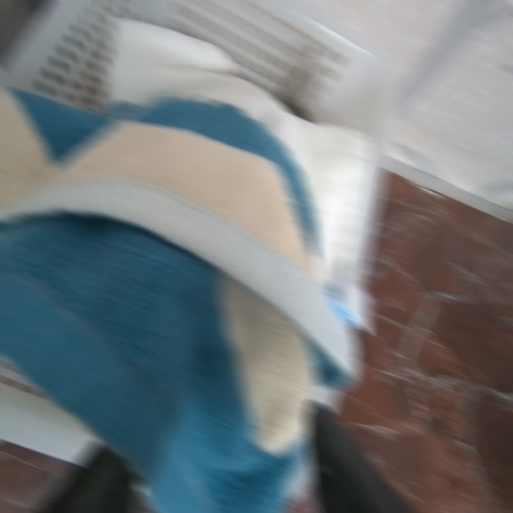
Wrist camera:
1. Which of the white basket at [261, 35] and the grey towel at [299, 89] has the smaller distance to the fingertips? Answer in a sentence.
The closer one is the grey towel.
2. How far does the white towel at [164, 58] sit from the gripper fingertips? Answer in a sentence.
The gap is 261 mm.
